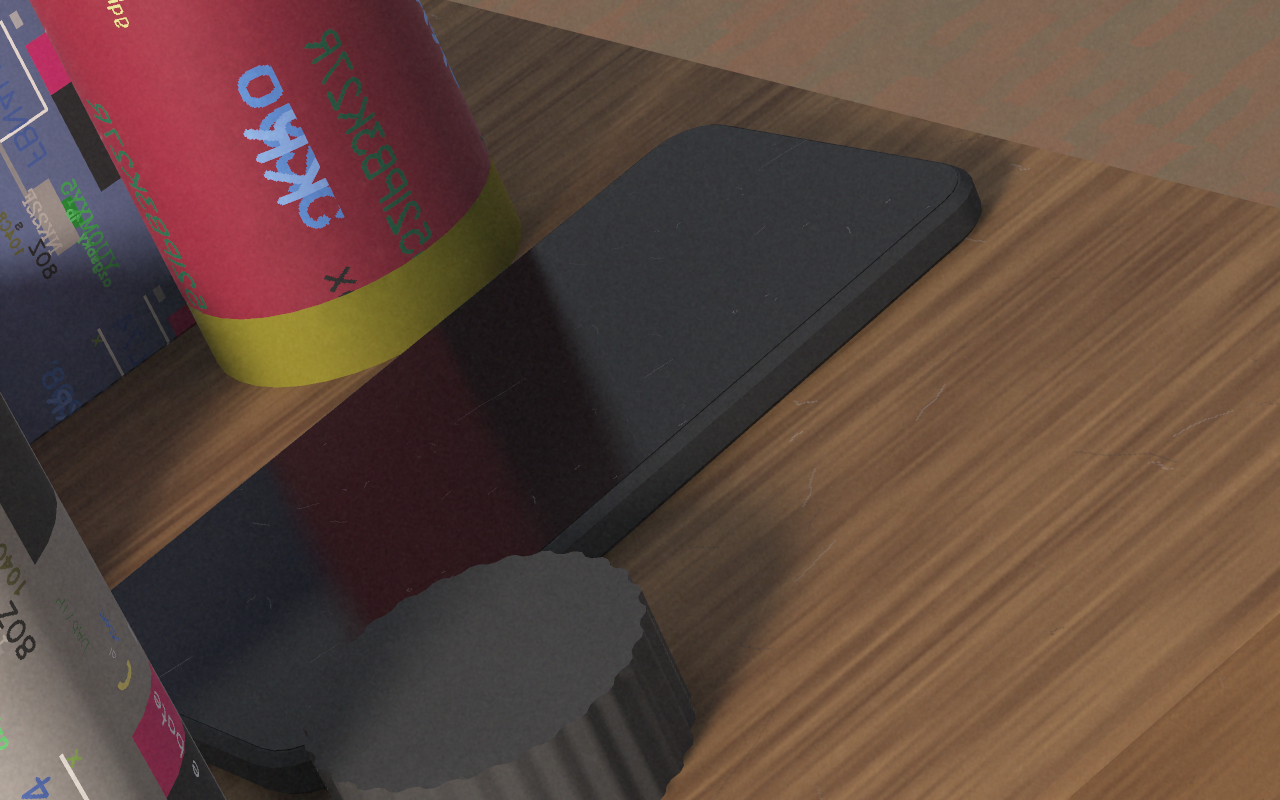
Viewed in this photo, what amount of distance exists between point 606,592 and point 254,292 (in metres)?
0.143

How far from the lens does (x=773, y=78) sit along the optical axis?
7.213 ft

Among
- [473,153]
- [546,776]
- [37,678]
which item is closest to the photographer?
[37,678]

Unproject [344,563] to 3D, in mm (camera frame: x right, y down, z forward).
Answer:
(-46, 26, 600)

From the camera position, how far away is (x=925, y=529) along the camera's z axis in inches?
22.11

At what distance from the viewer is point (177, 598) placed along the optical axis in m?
0.610

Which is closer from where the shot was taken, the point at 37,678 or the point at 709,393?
the point at 37,678

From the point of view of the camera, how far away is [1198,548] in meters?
0.532

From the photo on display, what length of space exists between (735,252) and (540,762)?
5.58 inches

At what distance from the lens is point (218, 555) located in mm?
617

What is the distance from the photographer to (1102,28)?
6.883ft

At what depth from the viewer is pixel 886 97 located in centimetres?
212.6

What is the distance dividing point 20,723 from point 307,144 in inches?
7.43

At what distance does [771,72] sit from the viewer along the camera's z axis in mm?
2206

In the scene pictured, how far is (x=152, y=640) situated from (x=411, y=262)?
0.094 m

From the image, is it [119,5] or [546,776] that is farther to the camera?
[119,5]

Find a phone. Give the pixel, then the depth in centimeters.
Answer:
(537,415), 61.5 centimeters

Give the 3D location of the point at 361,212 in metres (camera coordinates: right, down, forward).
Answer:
(-0.048, -0.032, 0.655)
